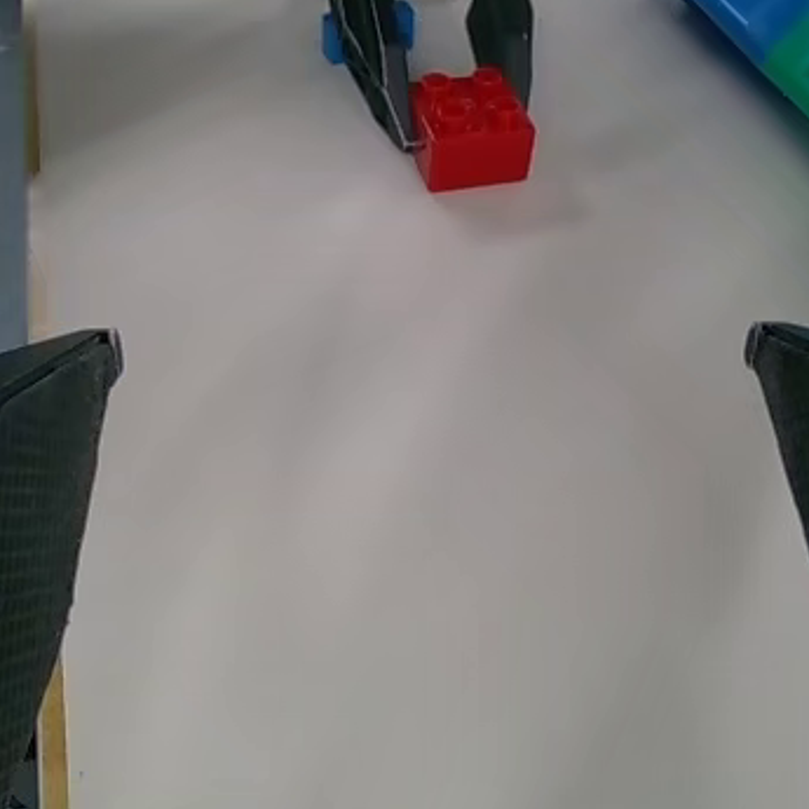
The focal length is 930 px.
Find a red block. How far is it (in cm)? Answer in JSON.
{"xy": [472, 125], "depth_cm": 27.0}
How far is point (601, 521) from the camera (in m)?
0.197
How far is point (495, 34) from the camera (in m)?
0.297
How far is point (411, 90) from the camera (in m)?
0.284
